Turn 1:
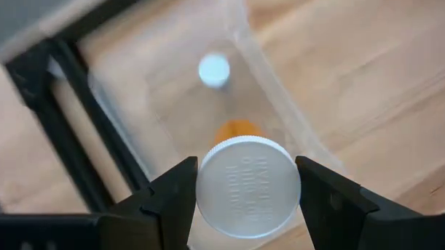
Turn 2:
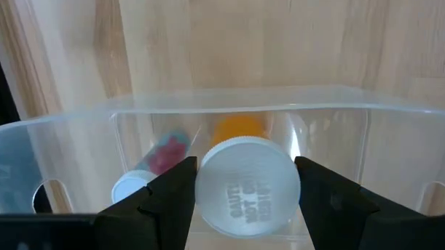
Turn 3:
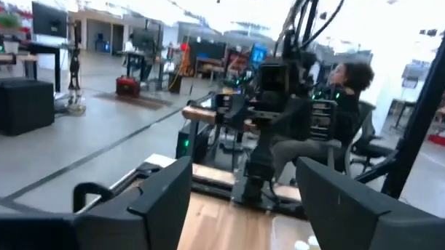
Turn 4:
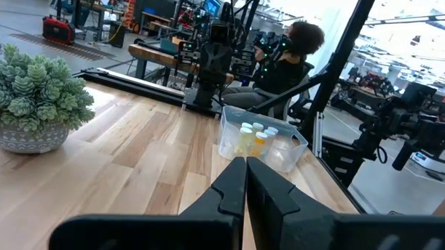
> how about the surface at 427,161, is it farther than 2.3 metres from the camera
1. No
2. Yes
2. Yes
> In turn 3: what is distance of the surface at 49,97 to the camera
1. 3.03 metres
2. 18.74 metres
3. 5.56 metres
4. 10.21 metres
1. 3.03 metres
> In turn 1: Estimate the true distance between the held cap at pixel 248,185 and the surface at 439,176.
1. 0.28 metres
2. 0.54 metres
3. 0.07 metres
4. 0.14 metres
1. 0.28 metres
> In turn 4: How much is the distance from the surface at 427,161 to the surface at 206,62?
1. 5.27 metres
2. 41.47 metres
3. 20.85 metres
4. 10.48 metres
1. 5.27 metres
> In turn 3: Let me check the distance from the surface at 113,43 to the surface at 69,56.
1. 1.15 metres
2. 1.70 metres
2. 1.70 metres
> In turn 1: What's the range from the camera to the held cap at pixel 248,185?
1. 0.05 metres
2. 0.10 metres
2. 0.10 metres
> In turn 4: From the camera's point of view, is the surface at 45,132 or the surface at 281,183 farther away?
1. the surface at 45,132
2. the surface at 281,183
1. the surface at 45,132
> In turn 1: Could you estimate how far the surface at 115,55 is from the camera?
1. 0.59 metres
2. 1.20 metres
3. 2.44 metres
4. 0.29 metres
4. 0.29 metres
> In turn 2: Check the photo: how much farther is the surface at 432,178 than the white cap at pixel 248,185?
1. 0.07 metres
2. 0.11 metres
1. 0.07 metres
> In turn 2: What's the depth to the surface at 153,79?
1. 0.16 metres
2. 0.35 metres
1. 0.16 metres
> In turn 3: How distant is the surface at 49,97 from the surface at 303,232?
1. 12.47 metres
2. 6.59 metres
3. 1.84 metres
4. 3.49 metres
4. 3.49 metres
